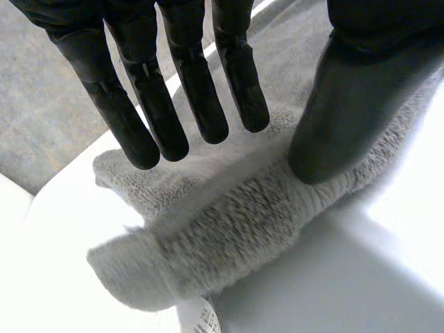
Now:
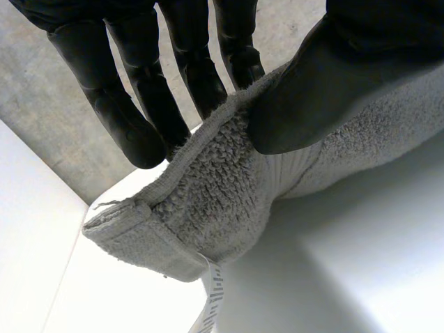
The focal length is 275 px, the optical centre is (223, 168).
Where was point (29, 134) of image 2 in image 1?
out of view
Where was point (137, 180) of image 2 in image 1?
[91, 158]
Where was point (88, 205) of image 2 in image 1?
[33, 196]
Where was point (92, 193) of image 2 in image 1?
[37, 180]
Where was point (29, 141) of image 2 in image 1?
out of view
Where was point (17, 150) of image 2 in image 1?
out of view
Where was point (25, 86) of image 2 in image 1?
out of view
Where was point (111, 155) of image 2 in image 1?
[54, 131]
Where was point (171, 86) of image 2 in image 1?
hidden
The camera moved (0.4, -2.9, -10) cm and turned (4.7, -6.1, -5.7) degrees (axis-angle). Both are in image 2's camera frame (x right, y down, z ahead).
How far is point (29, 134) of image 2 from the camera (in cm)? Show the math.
Same point in image 1: out of view, so can't triangulate
Depth: about 68.2 cm
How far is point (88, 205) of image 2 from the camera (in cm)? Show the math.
Same point in image 1: (33, 196)
Lens distortion: small
Without the rotation = (33, 196) rotated by (-4.7, 6.1, 5.7) degrees = (69, 200)
Shift in x = 69 - 88 = -19 px
Pixels from centre = 69 - 223 = -154 px
Depth = (focal length * move right - pixels from centre * move ahead) / shift = (275 * 0.4 - (-154) * (-10)) / (-19) = (110 - 1540) / (-19) = -1430 / (-19) = 75.3 cm
